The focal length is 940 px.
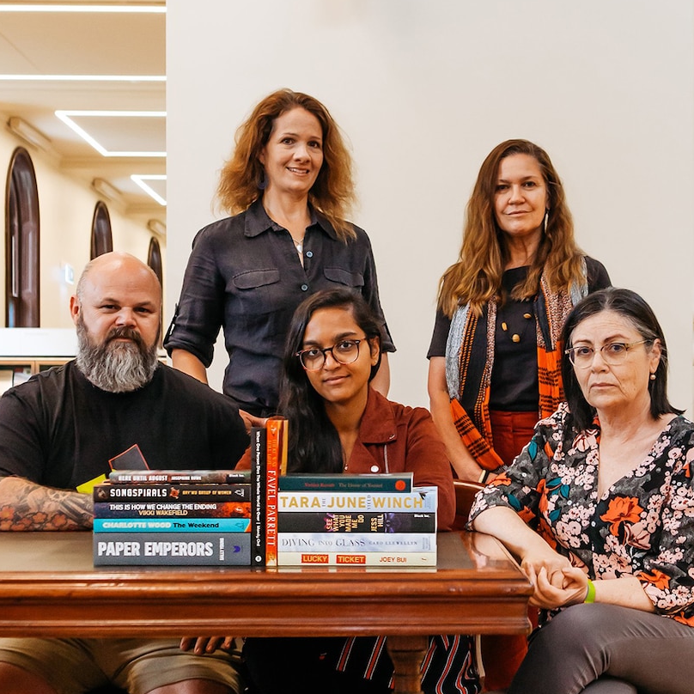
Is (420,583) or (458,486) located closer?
(420,583)

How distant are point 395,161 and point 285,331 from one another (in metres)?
1.25

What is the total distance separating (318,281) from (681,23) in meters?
1.93

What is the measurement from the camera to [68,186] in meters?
10.6

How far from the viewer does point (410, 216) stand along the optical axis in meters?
3.60

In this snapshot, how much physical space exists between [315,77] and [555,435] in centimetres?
205

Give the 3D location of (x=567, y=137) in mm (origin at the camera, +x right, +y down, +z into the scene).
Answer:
(837, -795, 3587)

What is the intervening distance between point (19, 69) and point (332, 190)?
17.6 feet

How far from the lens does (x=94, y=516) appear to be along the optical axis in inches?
58.0

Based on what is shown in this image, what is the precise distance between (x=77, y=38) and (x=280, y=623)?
18.9 ft

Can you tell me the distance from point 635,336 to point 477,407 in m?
0.71

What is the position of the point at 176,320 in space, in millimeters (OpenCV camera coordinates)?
(-484, -74, 2679)

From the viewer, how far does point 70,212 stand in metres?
10.6

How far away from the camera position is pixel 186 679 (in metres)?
1.71

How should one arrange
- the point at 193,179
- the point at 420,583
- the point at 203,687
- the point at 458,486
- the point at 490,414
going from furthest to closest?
the point at 193,179, the point at 490,414, the point at 458,486, the point at 203,687, the point at 420,583

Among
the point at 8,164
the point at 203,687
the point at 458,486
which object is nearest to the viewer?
the point at 203,687

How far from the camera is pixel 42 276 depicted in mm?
9727

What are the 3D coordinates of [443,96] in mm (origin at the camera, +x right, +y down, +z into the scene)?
(367, -950, 3582)

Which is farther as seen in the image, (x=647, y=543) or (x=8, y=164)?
(x=8, y=164)

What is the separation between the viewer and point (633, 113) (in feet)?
11.7

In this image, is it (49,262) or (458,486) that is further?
(49,262)

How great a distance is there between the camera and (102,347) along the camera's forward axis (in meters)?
2.16

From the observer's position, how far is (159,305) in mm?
2272
